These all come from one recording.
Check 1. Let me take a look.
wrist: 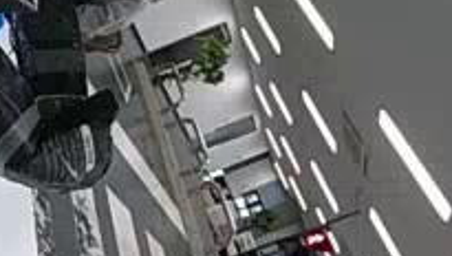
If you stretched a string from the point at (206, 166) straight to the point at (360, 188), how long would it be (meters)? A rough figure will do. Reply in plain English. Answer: The point at (206, 166) and the point at (360, 188) sit about 2.7 m from each other.
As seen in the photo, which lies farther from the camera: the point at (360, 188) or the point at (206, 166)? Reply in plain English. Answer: As for the point at (360, 188) and the point at (206, 166), the farther away is the point at (206, 166).
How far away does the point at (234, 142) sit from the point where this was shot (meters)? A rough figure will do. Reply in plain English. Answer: The point at (234, 142) sits 8.2 m from the camera.
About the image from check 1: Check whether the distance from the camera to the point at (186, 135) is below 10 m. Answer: yes
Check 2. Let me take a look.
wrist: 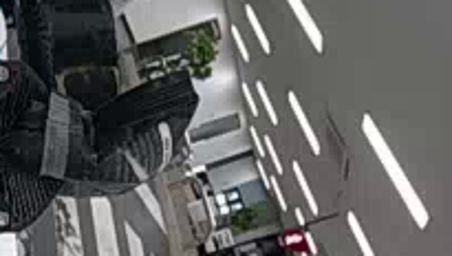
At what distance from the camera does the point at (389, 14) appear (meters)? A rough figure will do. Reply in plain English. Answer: The point at (389, 14) appears at a camera distance of 3.9 m.
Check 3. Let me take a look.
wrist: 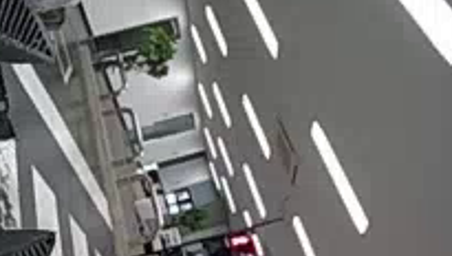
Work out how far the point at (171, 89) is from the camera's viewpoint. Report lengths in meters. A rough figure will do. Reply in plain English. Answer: The depth of the point at (171, 89) is 8.2 m.
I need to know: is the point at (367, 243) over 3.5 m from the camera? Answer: yes
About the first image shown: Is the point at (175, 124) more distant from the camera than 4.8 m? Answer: yes
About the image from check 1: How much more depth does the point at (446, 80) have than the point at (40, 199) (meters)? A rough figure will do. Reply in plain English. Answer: Seen from the camera, the point at (446, 80) lies further off than the point at (40, 199) by about 1.0 m.
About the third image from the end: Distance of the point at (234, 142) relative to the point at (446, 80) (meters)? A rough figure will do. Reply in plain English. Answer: A string stretched from the point at (446, 80) to the point at (234, 142) would measure 5.0 m.
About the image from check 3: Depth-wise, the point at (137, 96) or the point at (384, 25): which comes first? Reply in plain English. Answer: Of the two, the point at (137, 96) and the point at (384, 25), the one nearest the camera is the point at (384, 25).
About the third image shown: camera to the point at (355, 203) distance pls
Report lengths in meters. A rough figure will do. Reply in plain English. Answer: The image puts the point at (355, 203) at a depth of 4.6 m.
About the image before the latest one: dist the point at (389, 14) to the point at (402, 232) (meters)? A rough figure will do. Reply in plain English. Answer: The distance of the point at (389, 14) from the point at (402, 232) is about 2.4 m.
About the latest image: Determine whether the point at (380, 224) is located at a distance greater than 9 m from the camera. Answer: no
